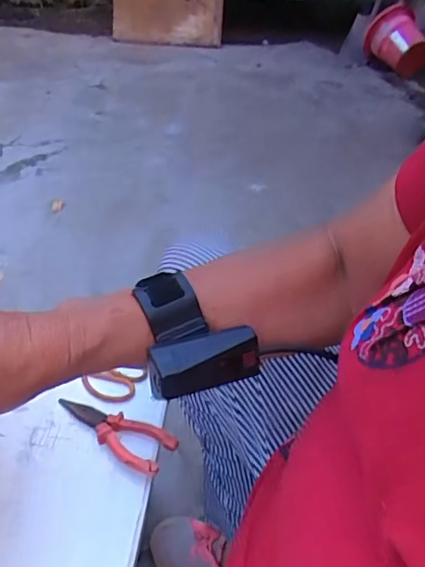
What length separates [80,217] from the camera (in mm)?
1520

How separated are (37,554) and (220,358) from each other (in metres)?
0.327

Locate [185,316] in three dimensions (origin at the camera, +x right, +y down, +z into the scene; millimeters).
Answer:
(-18, 22, 346)

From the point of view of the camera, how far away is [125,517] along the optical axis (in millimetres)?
528

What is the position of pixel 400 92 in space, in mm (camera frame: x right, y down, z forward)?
(862, -872, 2423)

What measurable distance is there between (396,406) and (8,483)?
0.456m

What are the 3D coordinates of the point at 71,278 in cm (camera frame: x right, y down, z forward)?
(-36.0, -1.2, 135.4)

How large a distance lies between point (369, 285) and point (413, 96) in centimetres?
232.1

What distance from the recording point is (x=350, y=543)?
278 millimetres

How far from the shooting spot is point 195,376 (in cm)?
31.2

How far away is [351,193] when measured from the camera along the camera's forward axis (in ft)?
6.024

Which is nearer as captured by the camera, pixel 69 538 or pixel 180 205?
pixel 69 538

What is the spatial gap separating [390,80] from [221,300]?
8.823 feet

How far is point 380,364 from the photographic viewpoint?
25.6 centimetres

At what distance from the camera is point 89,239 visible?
1449 millimetres

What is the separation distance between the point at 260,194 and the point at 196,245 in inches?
11.25

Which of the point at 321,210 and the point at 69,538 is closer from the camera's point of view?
the point at 69,538

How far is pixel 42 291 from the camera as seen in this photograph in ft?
4.286

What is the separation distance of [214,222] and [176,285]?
1263 millimetres

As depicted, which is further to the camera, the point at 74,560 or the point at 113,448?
the point at 113,448

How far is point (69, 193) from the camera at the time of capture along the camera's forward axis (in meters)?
1.642

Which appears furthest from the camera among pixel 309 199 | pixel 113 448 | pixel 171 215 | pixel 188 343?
pixel 309 199

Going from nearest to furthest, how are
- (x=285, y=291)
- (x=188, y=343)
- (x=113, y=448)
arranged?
(x=188, y=343), (x=285, y=291), (x=113, y=448)
